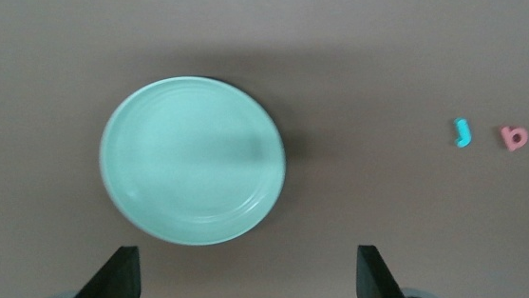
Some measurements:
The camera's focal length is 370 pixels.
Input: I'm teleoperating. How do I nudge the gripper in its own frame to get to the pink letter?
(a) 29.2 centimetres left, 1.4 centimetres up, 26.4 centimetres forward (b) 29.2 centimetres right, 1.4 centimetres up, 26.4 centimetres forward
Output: (b)
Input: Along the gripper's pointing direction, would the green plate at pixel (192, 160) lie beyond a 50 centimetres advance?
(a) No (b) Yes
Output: (a)
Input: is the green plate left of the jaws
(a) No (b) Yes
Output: (b)
